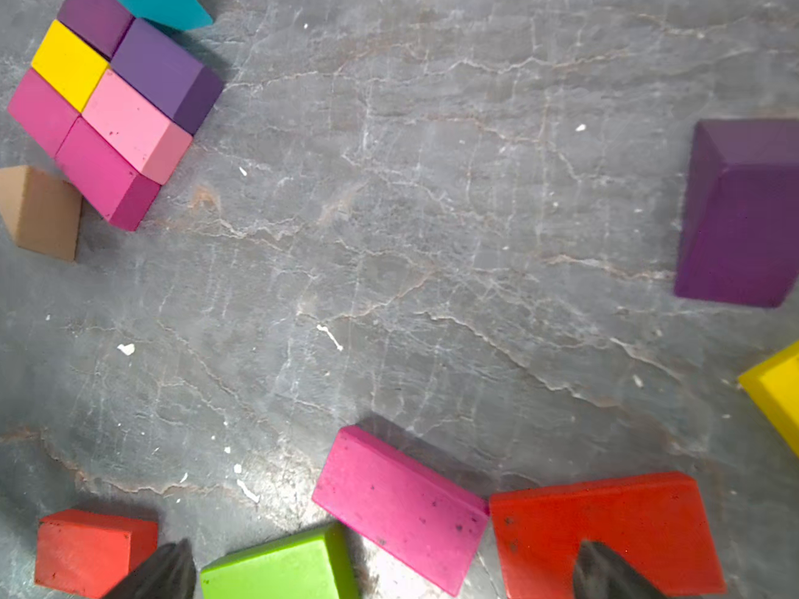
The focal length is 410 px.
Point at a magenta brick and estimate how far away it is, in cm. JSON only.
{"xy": [394, 499], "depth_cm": 14.5}
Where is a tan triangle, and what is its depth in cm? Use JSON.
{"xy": [3, 182], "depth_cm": 21.5}
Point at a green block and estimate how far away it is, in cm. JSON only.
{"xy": [280, 588], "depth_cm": 15.5}
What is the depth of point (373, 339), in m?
0.169
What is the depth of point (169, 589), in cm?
8.5
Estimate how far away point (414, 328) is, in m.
0.164
